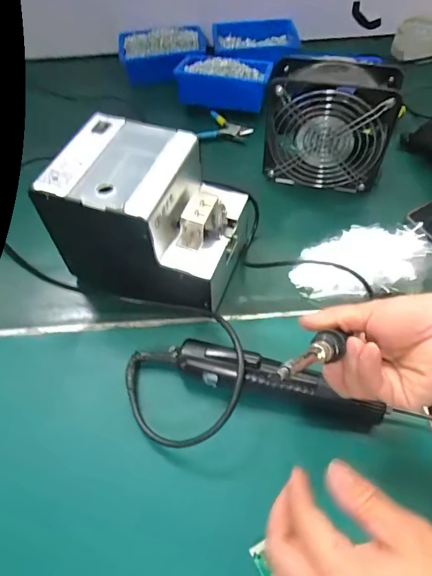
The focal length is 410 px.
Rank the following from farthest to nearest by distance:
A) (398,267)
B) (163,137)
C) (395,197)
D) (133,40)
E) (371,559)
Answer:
(133,40)
(395,197)
(398,267)
(163,137)
(371,559)

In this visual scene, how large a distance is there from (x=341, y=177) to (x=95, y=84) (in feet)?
1.590

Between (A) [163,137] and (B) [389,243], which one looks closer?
(A) [163,137]

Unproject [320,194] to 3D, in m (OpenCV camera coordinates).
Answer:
(0.146, -0.130, 0.575)

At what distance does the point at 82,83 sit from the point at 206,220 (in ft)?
1.646

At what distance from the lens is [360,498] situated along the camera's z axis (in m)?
0.230

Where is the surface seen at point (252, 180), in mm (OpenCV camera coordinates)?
(53, -155, 595)

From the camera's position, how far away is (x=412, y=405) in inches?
10.27

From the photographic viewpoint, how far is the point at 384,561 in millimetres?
200

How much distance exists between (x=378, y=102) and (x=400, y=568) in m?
0.440

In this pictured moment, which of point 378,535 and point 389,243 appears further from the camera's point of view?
point 389,243

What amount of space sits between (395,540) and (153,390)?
26.1 centimetres

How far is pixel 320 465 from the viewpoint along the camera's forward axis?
14.93 inches

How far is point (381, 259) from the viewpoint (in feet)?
1.597

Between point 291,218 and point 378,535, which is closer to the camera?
point 378,535

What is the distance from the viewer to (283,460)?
0.383 metres

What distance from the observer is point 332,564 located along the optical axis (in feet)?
0.669

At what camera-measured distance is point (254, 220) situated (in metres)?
0.507

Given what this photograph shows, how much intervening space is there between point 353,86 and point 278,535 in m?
0.438

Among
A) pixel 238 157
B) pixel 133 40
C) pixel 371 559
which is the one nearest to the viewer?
pixel 371 559

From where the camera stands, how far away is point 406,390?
0.862 ft

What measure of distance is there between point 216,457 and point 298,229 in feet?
1.046

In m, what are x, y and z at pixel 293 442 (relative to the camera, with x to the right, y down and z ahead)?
(0.072, 0.145, 0.386)
